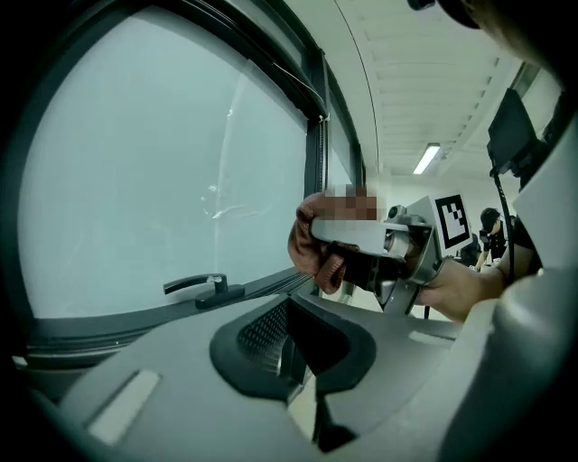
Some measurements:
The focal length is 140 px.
Is the camera more than 10 in away from the cloth seen at (312,248)? Reply YES or NO.
Answer:
NO
How much more depth does the handle seen at (217,282) have than the point at (165,202)? Round it.
Answer:
About 2 in
how far away is the cloth seen at (312,248) from the point at (256,157)
Round it.
Answer:
About 13 in
